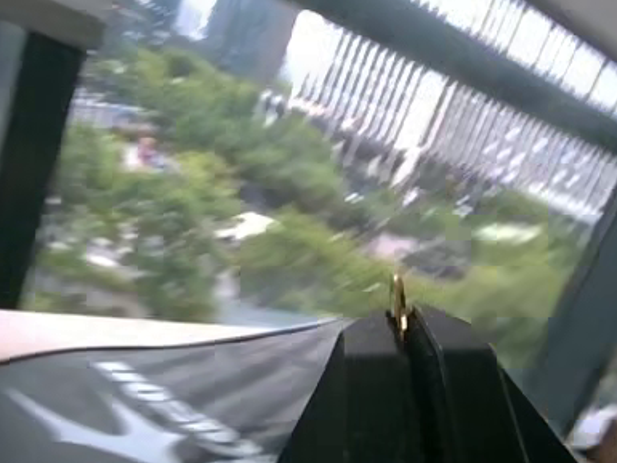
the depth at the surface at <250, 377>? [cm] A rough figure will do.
40cm
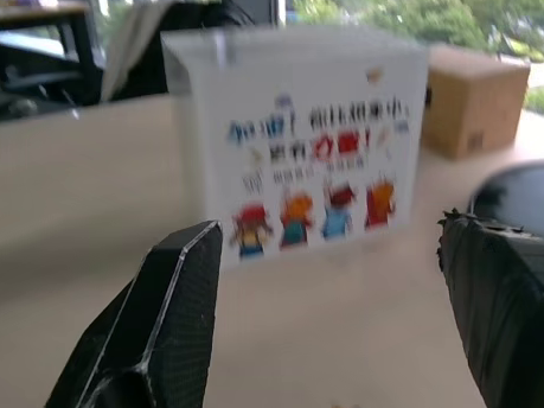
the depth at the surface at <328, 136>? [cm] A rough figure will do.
32cm
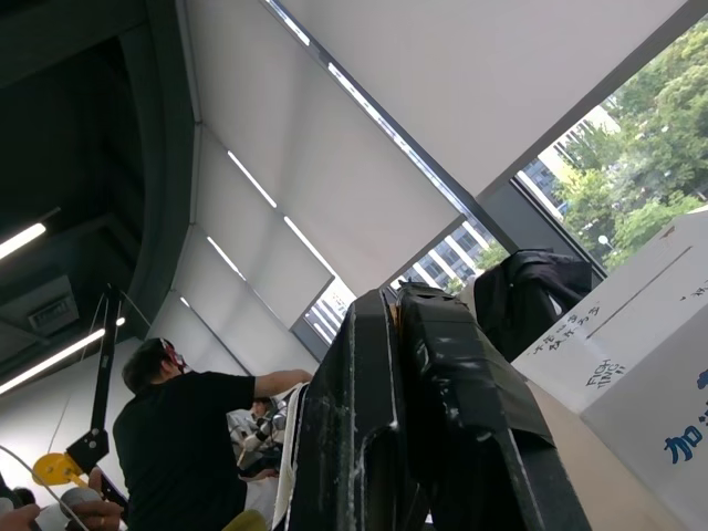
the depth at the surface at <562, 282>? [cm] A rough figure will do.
89cm
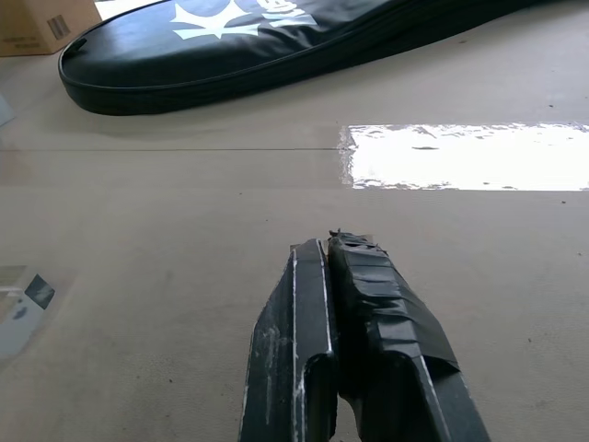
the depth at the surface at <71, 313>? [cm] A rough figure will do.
16cm
